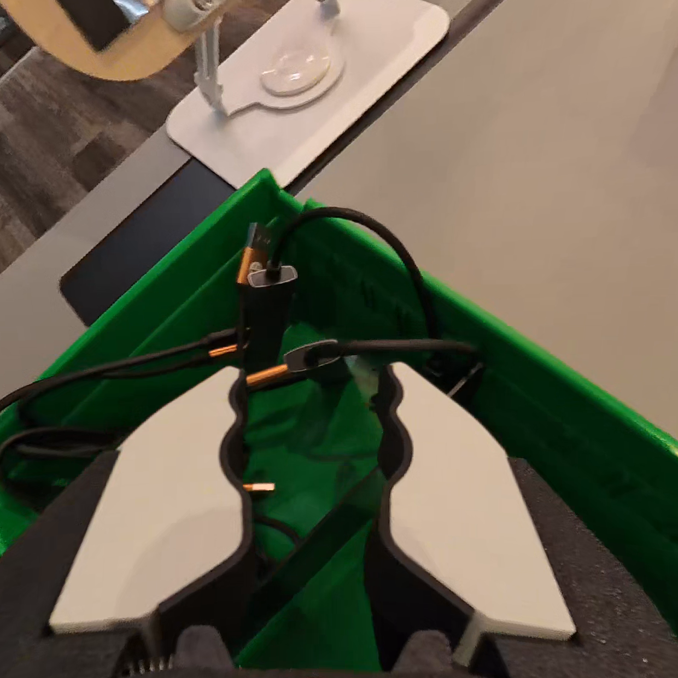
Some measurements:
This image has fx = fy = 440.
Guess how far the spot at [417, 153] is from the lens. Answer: 35.4cm
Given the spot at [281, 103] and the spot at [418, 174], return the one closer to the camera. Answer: The spot at [418, 174]
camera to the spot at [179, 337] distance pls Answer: 24.7cm
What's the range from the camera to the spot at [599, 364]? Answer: 25.4cm
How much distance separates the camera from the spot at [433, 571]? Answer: 6.5cm
